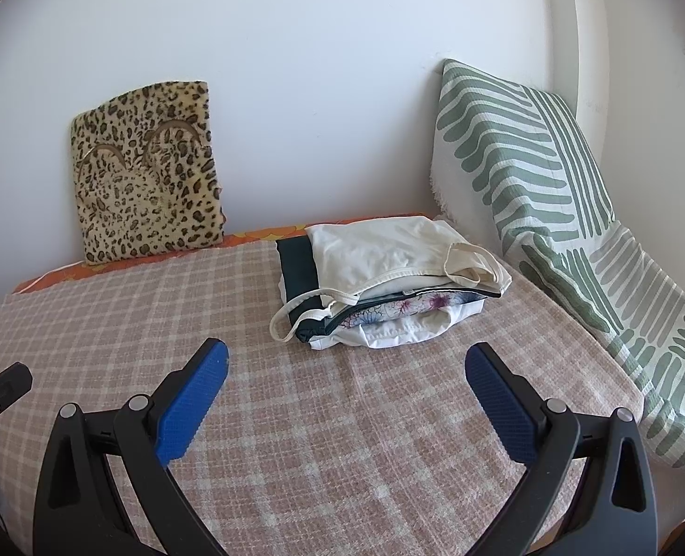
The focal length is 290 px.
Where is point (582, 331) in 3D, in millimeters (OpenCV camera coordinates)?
(375, 91, 332)

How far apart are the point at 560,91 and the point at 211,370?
1192 mm

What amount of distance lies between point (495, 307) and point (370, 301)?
0.682 ft

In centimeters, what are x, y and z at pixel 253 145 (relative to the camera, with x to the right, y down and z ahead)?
(-19.4, -28.6, 56.1)

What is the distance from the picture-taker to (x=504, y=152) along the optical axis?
51.6 centimetres

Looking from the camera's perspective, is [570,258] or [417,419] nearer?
[417,419]

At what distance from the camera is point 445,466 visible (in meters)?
0.216

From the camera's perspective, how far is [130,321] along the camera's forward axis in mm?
349

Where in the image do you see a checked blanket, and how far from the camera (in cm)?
(343, 457), 22.9 cm

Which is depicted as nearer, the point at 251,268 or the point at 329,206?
the point at 251,268

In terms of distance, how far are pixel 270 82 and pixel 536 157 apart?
0.647 metres

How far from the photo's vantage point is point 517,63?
0.592 m

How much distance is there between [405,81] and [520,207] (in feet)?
1.315

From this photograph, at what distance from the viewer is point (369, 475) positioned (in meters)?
0.214

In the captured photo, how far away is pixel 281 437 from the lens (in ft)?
0.799

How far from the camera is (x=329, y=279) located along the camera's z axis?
34.9 centimetres

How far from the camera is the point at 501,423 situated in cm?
7.6

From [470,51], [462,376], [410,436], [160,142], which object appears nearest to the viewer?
[410,436]
